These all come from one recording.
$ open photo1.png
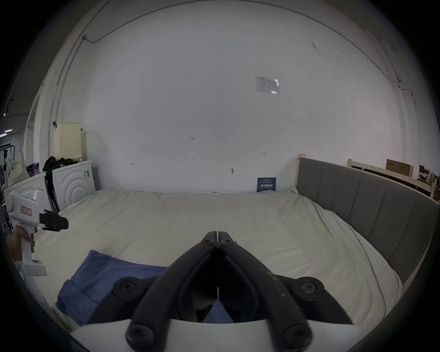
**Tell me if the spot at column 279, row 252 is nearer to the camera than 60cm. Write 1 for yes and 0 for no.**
1

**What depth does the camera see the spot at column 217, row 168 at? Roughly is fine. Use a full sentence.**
The distance between the camera and the spot at column 217, row 168 comes out to 109cm.

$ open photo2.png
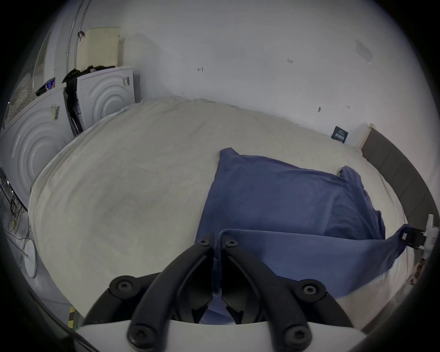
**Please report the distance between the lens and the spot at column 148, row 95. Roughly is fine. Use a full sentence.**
From the viewpoint of this photo, the spot at column 148, row 95 is 79cm away.

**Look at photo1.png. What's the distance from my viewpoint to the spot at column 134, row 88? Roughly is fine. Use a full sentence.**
The estimated depth of the spot at column 134, row 88 from the camera is 92cm.

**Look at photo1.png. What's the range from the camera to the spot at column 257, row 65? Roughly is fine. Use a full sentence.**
The picture puts the spot at column 257, row 65 at a depth of 87cm.

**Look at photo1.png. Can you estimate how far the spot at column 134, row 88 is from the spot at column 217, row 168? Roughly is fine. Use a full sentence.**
The segment joining the spot at column 217, row 168 and the spot at column 134, row 88 has a length of 117cm.

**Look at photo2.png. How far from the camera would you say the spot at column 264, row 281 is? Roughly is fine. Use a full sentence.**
The distance between the camera and the spot at column 264, row 281 comes out to 5cm.

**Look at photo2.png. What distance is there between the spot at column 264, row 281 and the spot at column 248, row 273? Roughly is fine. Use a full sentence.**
The spot at column 248, row 273 lies at a distance from the spot at column 264, row 281 of about 1cm.

